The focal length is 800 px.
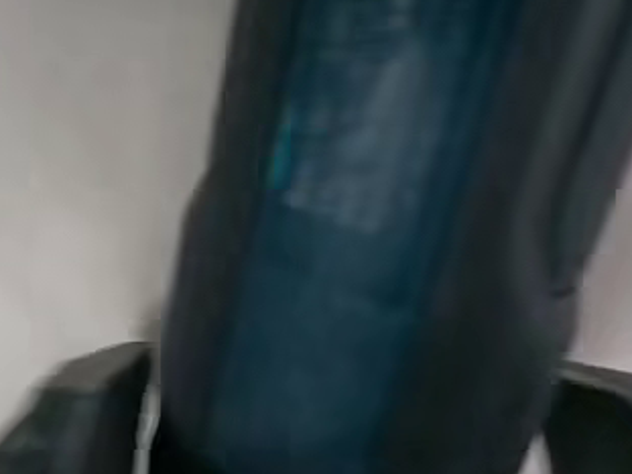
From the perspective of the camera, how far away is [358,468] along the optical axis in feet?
0.212

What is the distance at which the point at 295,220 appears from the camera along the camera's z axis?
59 mm

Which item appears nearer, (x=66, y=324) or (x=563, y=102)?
(x=563, y=102)

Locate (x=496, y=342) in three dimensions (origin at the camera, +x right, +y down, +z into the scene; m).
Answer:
(0.014, 0.008, 0.063)

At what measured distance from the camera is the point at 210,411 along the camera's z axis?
0.223 ft

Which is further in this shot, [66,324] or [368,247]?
[66,324]

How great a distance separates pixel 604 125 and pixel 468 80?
1.4cm

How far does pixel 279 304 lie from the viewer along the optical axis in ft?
0.201

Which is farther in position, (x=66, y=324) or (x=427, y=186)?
(x=66, y=324)

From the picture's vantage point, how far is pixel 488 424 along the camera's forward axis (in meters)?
0.066

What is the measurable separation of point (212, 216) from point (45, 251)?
1.57 inches

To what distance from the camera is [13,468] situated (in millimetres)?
68

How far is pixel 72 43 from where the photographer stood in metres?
0.086

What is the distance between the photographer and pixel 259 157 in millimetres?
59

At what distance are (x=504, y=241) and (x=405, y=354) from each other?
11 mm

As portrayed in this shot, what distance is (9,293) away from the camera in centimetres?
10.0

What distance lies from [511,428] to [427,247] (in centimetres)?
2.1

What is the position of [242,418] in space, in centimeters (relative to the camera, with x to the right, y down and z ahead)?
(-0.6, 1.5, 6.6)

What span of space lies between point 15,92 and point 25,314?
29mm

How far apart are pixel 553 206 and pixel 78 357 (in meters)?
0.067

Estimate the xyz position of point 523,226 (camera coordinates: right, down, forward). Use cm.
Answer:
(1.5, -0.1, 5.9)
